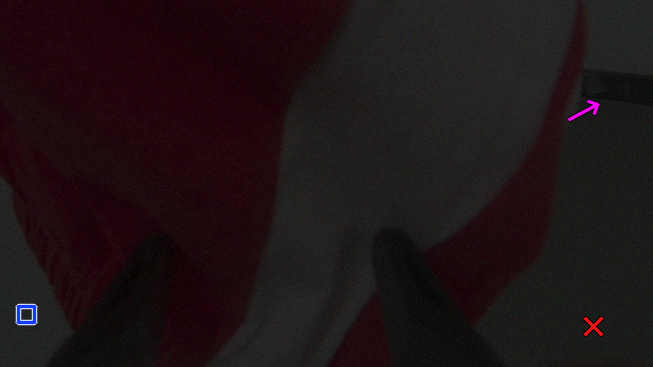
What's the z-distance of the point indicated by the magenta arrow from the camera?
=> 89.6 cm.
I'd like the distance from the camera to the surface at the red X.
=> 63.5 cm.
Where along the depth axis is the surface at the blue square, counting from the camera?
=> 52.1 cm.
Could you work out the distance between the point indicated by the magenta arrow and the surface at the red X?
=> 41.1 cm.
